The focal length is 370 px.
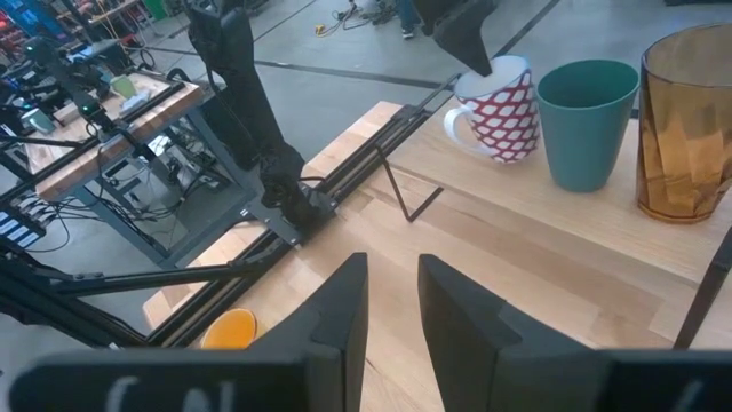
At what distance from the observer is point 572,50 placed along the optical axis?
233.6 cm

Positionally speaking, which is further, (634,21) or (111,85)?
(634,21)

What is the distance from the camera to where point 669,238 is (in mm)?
343

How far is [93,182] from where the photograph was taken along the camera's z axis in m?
1.577

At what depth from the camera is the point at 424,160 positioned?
21.61 inches

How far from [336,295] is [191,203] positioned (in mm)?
2438

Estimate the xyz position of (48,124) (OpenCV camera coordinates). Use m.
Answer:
(-1.704, -0.434, 1.970)

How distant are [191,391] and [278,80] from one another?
3894 mm

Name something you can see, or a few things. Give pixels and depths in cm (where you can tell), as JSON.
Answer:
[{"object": "green cup", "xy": [586, 109]}, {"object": "held mug", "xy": [498, 109], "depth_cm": 40.2}, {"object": "tumbler", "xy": [686, 127], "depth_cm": 27.7}]

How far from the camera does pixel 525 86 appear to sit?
394 mm

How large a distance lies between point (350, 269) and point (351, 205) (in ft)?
2.207

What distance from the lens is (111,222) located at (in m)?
1.657

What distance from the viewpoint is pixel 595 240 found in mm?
369

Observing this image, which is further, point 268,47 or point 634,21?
point 268,47

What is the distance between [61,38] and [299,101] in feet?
5.538

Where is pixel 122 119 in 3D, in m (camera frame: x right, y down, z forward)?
(-1.093, -0.384, 1.652)

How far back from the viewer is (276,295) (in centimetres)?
66.4

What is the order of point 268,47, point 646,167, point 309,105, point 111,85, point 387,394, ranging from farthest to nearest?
point 268,47, point 309,105, point 111,85, point 387,394, point 646,167
